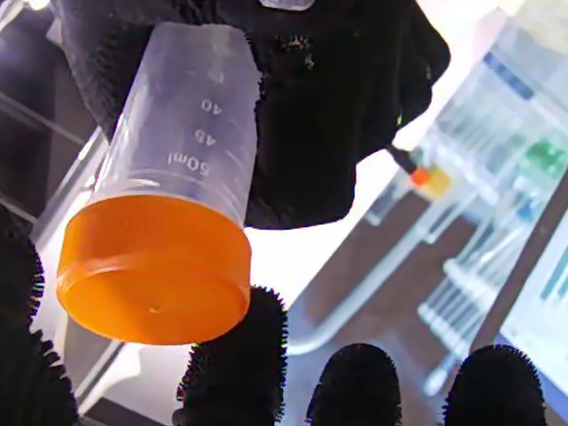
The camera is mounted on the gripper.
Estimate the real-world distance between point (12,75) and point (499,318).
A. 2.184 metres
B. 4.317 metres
B. 4.317 metres
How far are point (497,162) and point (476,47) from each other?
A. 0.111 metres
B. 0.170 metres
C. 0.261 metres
C. 0.261 metres
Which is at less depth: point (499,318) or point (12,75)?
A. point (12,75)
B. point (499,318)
B. point (499,318)
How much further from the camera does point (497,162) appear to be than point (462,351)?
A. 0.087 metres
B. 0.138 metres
B. 0.138 metres
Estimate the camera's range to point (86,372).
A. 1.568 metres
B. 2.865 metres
A. 1.568 metres
